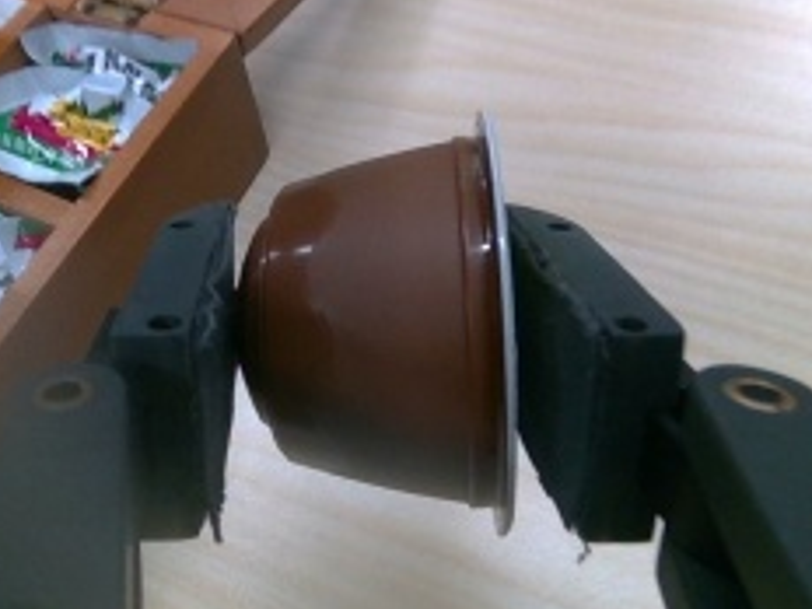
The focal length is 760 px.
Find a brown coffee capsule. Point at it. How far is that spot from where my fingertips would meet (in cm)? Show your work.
Where the fingertips would meet: at (356, 264), depth ~ 11.2 cm
Brown coffee capsule: at (379, 327), depth ~ 8.6 cm
Forward = object depth - fingertip depth = 8.6 - 11.2 = -2.6 cm
Right of the fingertips ~ 0.1 cm
Down from the fingertips ~ 0.6 cm
Distance = sqrt(forward**2 + right**2 + down**2) = sqrt((-2.6)**2 + 0.1**2 + 0.6**2) = 2.7 cm
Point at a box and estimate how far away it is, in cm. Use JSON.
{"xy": [134, 222], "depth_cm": 19.1}
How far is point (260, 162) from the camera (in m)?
0.240
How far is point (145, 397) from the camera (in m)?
0.075
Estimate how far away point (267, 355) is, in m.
0.093
